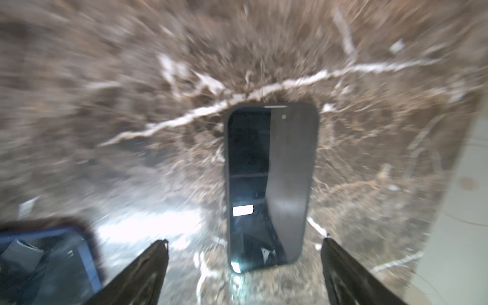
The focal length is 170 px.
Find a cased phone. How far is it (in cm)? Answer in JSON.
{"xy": [269, 185], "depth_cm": 14.7}
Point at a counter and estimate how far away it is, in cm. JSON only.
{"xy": [132, 79], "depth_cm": 11.1}
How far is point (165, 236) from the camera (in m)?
0.15
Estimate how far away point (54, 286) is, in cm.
13.4
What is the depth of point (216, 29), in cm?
11.1
